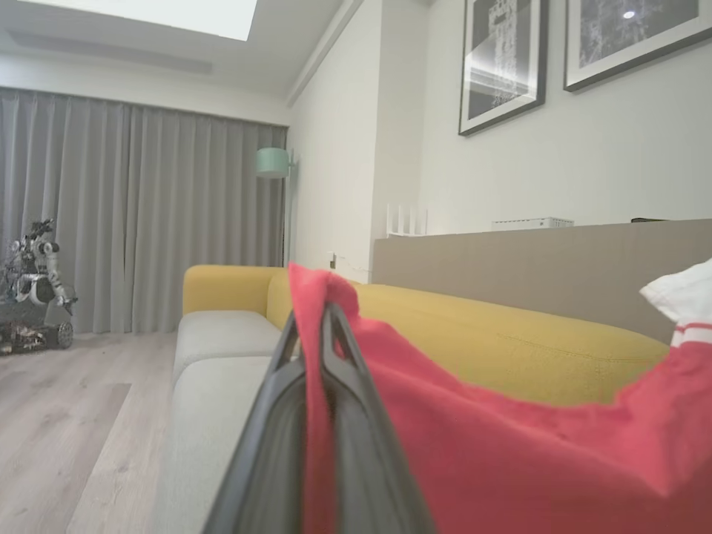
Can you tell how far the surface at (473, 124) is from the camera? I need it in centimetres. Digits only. 163.4
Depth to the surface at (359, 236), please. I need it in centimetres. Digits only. 203.6
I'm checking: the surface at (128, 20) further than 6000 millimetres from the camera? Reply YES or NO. NO
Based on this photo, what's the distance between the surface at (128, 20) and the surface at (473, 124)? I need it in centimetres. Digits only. 255.0
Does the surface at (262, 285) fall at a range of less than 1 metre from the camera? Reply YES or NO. NO
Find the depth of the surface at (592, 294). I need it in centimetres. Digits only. 88.5
